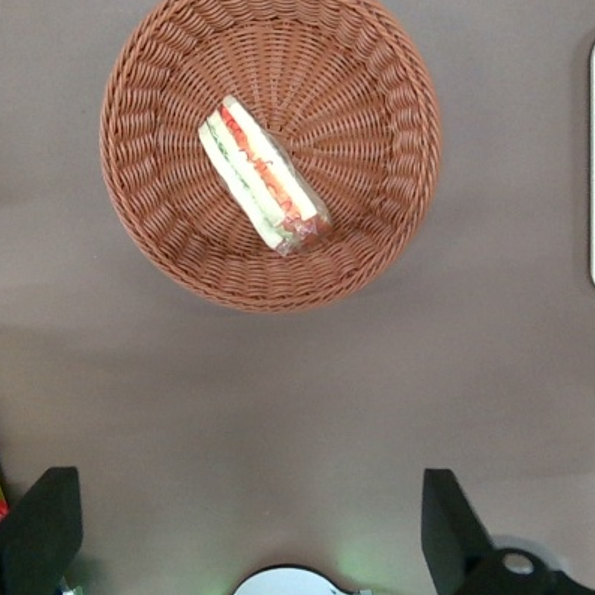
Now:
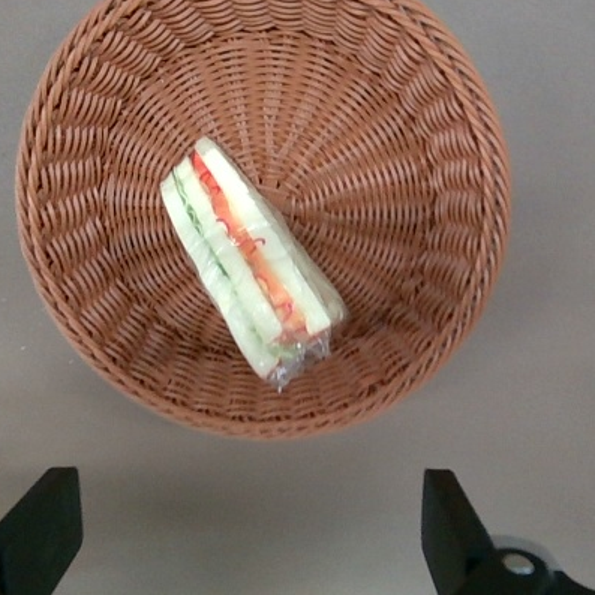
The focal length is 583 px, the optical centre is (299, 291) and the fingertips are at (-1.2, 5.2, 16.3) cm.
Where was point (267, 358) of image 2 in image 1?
[275, 236]
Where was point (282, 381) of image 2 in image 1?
[286, 252]
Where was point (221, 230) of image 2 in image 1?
[242, 157]
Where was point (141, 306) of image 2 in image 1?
[183, 221]
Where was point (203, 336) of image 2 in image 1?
[228, 243]
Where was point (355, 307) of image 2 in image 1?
[337, 219]
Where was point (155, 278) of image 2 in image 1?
[193, 199]
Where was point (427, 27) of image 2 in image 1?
[380, 16]
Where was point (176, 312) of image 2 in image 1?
[208, 225]
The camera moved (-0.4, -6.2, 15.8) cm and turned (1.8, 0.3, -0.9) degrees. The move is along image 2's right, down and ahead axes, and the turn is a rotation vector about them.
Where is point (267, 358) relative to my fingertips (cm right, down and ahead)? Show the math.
Same point in image 1: (275, 236)
Lens distortion: small
Corrected for the turn = (275, 236) rotated by (-1.8, -0.3, 0.9) degrees = (273, 254)
Parallax in y = 254 − 358 = -104 px
Pixels from centre = 254 − 291 = -37 px
Depth = (focal length × move down − pixels from centre × move ahead) / parallax = (583 × (-6.2) − (-37) × 15.8) / (-104) = (-3614.6 − (-584.6)) / (-104) = -3030 / (-104) = 29.1 cm
Right of the camera = (x − centre x) × depth / focal length = (267 − 299) × 29.1 / 583 = -1.6 cm
Down from the camera = (y − centre y) × depth / focal length = (358 − 291) × 29.1 / 583 = 3.3 cm
Offset = (right, down, depth) − fingertips = (-1.6, 3.3, 29.1) − (-1.2, 5.2, 16.3) = (-0.4, -1.9, 12.8) cm
Between the fingers? no
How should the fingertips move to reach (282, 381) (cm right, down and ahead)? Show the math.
Same point in image 1: (286, 252)
Lens distortion: small
Corrected for the turn = (286, 252) rotated by (-1.8, -0.3, 0.9) degrees = (283, 270)
Parallax in y = 270 − 381 = -111 px
Pixels from centre = 270 − 291 = -21 px
Depth = (focal length × move down − pixels from centre × move ahead) / parallax = (583 × (-6.2) − (-21) × 15.8) / (-111) = (-3614.6 − (-331.8)) / (-111) = -3282.8 / (-111) = 29.6 cm
Right of the camera = (x − centre x) × depth / focal length = (282 − 299) × 29.6 / 583 = -0.9 cm
Down from the camera = (y − centre y) × depth / focal length = (381 − 291) × 29.6 / 583 = 4.6 cm
Offset = (right, down, depth) − fingertips = (-0.9, 4.6, 29.6) − (-1.2, 5.2, 16.3) = (0.3, -0.6, 13.3) cm
Between the fingers? no
